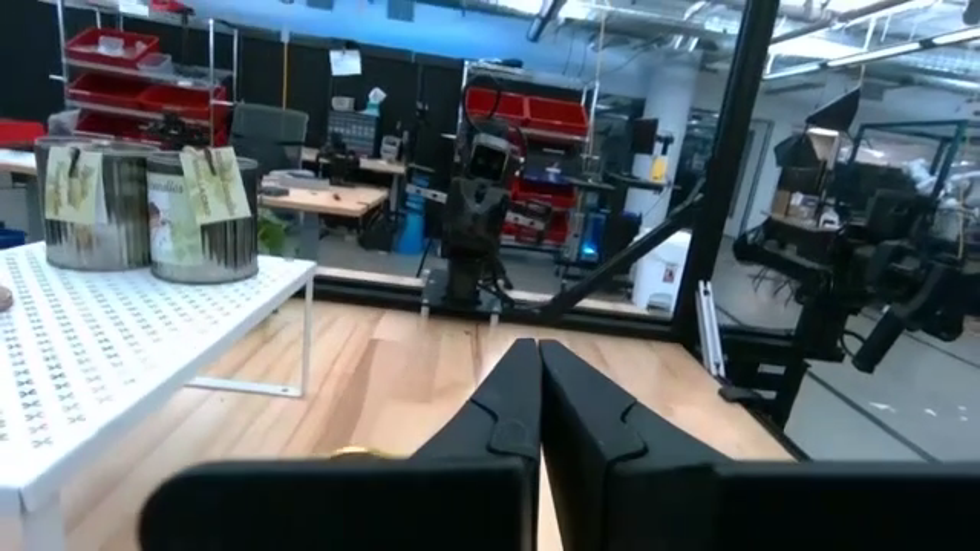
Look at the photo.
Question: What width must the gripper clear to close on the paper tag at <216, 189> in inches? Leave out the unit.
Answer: 1.4

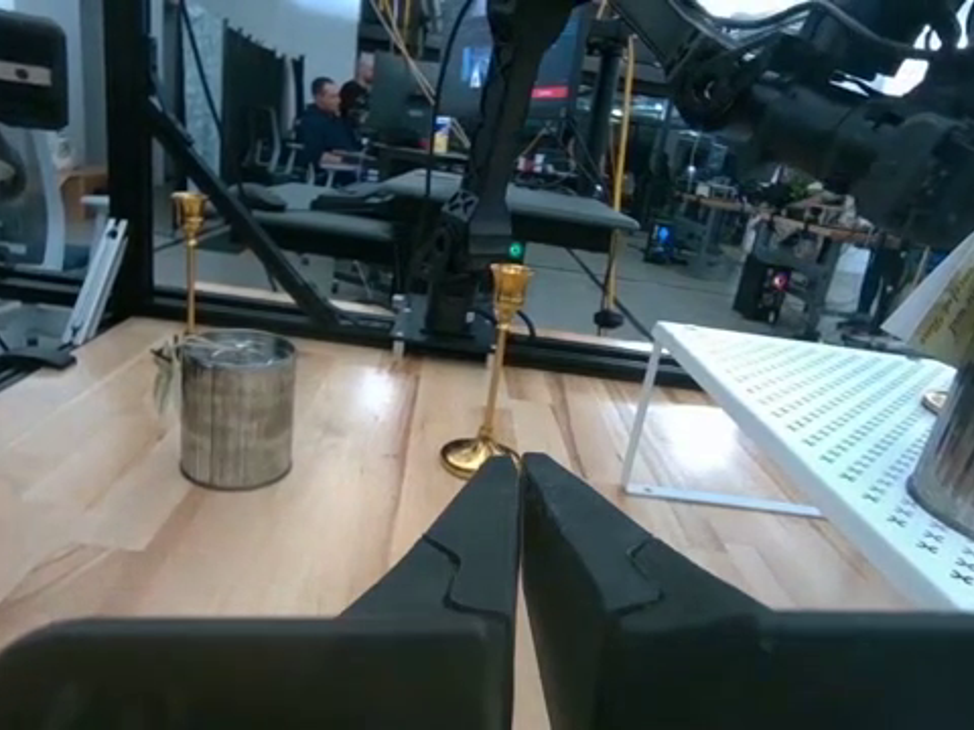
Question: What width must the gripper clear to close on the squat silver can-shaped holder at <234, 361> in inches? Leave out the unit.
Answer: 2.8

